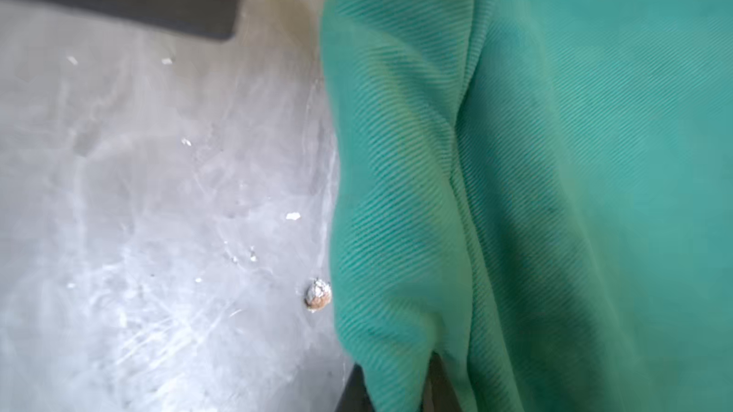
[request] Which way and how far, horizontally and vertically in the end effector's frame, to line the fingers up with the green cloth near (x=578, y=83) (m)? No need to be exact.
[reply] 0.08 metres to the right, 0.07 metres up.
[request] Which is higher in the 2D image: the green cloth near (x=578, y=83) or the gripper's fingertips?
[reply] The green cloth near (x=578, y=83).
